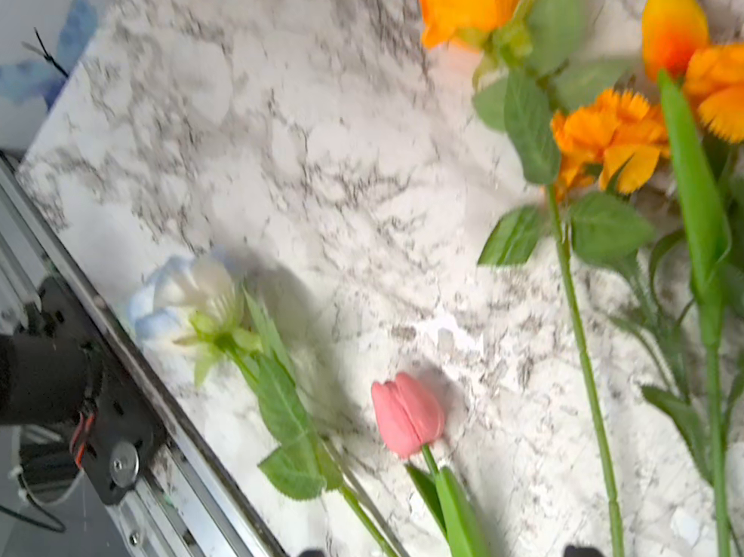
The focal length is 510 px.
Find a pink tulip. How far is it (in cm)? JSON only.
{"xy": [408, 409], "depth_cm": 27.4}
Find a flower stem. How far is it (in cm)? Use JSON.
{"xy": [559, 234], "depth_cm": 26.9}
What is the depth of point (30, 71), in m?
0.533
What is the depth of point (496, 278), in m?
0.300
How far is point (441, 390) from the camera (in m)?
0.304
